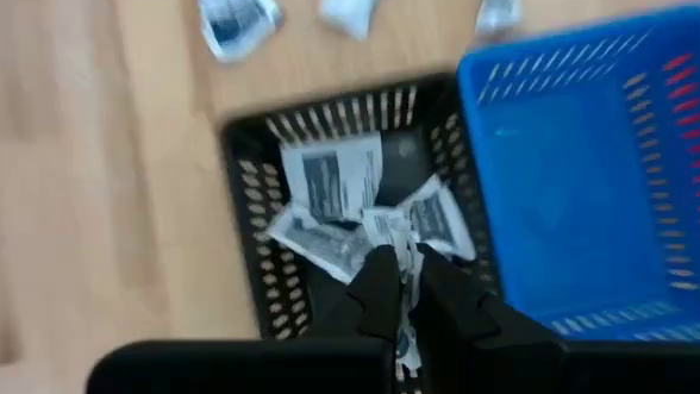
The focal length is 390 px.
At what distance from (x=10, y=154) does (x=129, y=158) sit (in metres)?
0.07

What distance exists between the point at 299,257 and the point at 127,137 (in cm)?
12.6

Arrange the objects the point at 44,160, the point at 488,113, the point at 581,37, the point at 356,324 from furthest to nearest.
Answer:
the point at 44,160, the point at 488,113, the point at 581,37, the point at 356,324

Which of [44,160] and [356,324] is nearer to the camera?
[356,324]

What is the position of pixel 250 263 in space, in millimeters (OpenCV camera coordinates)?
(-45, 30, 174)

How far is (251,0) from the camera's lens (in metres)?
0.23

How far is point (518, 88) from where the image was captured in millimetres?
199

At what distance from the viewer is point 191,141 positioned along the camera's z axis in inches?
9.01

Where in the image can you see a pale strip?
(405, 333)

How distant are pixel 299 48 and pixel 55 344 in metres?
0.23

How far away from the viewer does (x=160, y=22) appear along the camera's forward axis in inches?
9.16

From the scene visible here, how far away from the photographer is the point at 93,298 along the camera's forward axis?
9.05 inches

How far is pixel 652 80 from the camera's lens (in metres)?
0.19

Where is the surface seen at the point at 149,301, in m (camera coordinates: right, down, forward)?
(-0.117, 0.061, 0.227)

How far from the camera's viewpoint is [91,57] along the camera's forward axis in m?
0.23

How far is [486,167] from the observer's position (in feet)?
0.53

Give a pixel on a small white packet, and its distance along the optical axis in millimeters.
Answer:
[405,261], 92 millimeters

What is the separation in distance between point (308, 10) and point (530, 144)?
150 mm

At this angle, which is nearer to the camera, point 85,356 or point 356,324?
point 356,324
